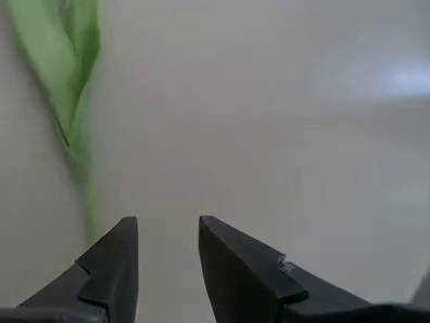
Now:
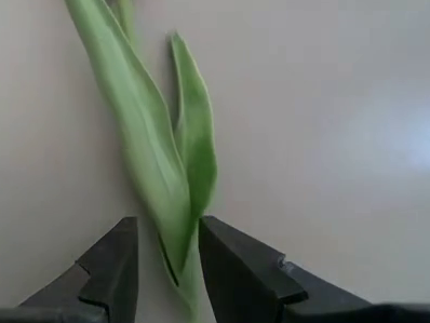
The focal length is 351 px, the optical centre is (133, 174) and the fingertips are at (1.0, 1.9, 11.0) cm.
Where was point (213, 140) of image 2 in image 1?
[100, 26]
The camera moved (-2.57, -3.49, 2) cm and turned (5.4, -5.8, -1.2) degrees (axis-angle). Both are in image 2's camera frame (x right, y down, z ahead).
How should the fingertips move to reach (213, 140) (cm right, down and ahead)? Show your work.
Same point in image 1: (100, 26)
Lens distortion: small
Corrected for the turn = (100, 26) rotated by (-5.4, 5.8, 1.2) degrees = (139, 64)
Disparity in y = 64 - 140 = -76 px
Pixels from centre = 64 - 174 = -110 px
Depth = (focal length * move down - pixels from centre * move ahead) / disparity = (351 * (-3.49) - (-110) * 2) / (-76) = (-1224.99 - (-220)) / (-76) = -1004.99 / (-76) = 13.2 cm
Right of the camera = (x - centre x) * depth / focal length = (213 - 133) * 13.2 / 351 = 3.0 cm
Down from the camera = (y - centre y) * depth / focal length = (140 - 174) * 13.2 / 351 = -1.3 cm
Offset = (right, down, depth) - fingertips = (3.0, -1.3, 13.2) - (1.0, 1.9, 11.0) = (2.0, -3.2, 2.2) cm
Would the fingertips close on that exact spot? no
